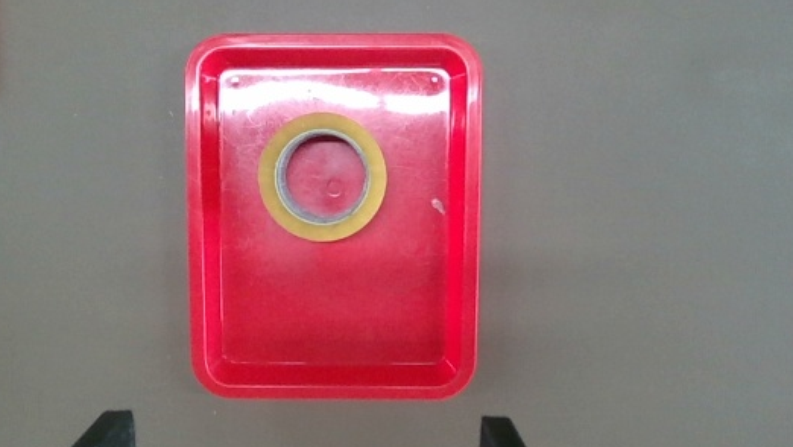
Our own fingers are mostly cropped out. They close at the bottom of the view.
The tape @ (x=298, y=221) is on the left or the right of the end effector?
left
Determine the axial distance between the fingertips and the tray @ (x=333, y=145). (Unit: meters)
about 0.405 meters
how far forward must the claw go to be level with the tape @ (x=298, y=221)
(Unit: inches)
about 14.0 inches
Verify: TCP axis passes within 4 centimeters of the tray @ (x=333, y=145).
no
